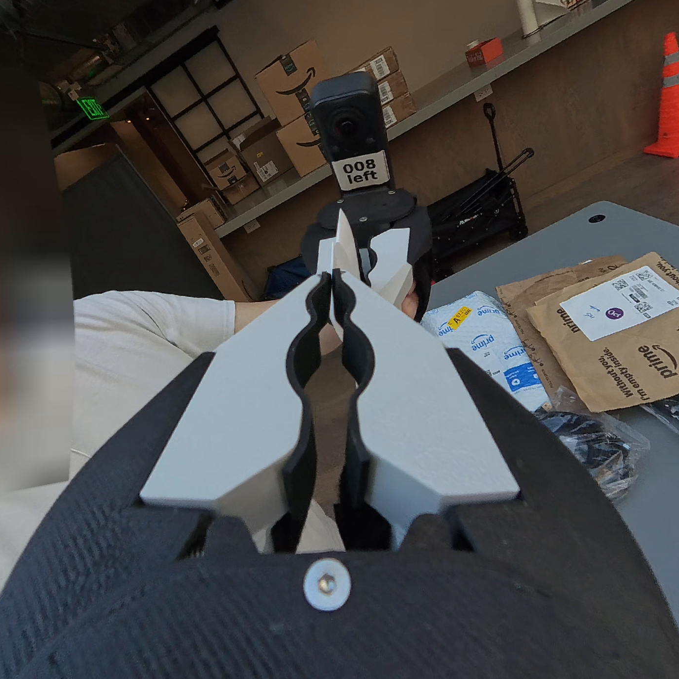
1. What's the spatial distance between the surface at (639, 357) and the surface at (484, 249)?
About 239 cm, straight-line.
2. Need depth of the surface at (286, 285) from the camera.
303 cm from the camera.
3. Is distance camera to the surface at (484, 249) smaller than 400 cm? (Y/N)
Y
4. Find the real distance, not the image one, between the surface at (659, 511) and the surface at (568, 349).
Roughly 26 cm.
